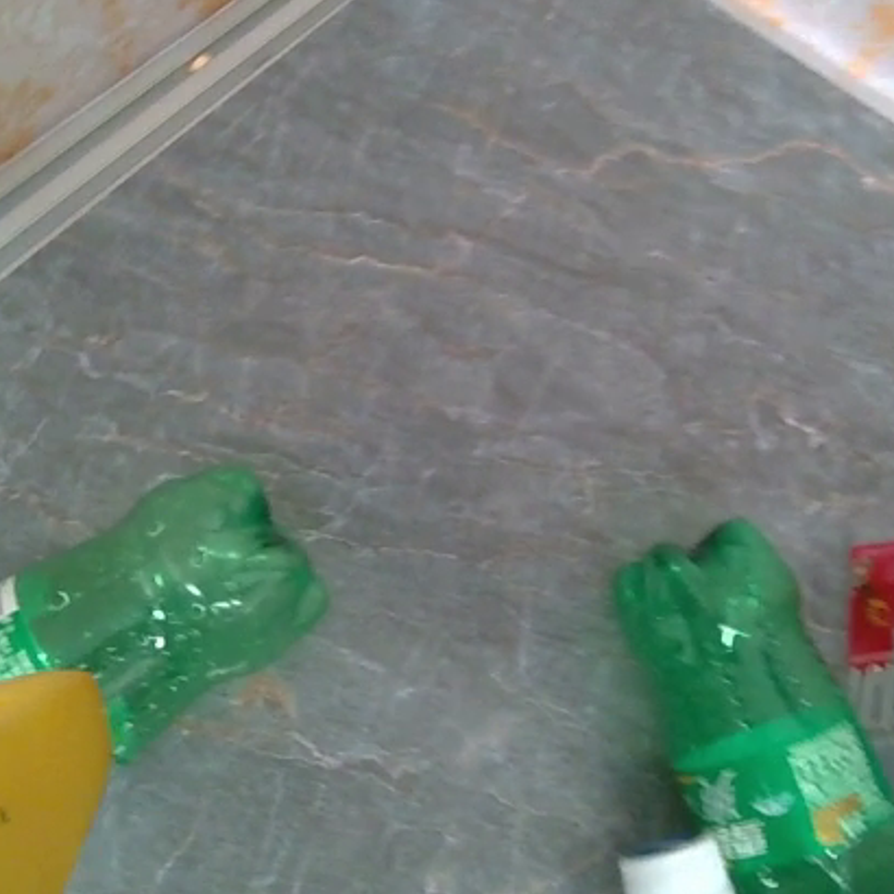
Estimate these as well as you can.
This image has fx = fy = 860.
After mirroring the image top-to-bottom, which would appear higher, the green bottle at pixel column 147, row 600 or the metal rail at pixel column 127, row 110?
The green bottle.
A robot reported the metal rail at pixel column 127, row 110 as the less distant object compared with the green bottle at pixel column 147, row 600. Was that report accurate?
No.
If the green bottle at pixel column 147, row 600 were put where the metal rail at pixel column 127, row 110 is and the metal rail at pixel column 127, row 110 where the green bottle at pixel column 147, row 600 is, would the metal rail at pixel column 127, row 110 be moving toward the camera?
Yes.
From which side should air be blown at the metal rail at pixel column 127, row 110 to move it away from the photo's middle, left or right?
Right.
